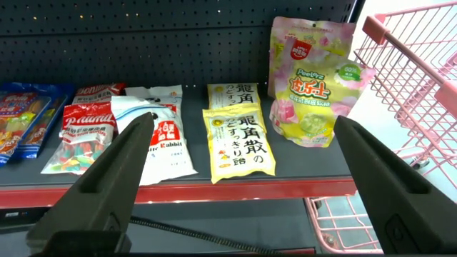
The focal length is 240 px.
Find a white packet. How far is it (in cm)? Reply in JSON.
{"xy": [168, 163], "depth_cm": 41.9}
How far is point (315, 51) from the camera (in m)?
0.42
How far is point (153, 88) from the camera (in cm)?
56.5
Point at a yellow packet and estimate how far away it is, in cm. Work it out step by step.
Pixel: (240, 150)
Opposite edges: (209, 145), (265, 138)
Span in the image = √((265 - 209)² + (145 - 138)²) = 56 px
True span ≈ 11.4 cm
Distance from the camera = focal length × true span / span in the image = 240 × 11.4 / 56 = 48.9 cm
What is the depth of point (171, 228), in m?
0.70
